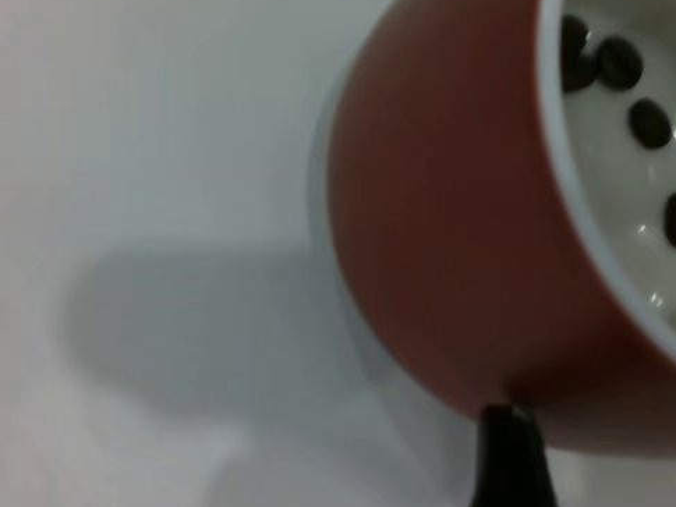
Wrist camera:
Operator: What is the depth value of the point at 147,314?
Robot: approximately 173mm
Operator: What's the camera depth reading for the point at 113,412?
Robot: approximately 169mm
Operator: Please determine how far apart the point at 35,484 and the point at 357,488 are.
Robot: approximately 62mm
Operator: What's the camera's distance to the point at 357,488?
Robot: approximately 176mm
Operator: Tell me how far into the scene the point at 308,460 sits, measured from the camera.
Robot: approximately 174mm
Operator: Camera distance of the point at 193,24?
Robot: approximately 184mm
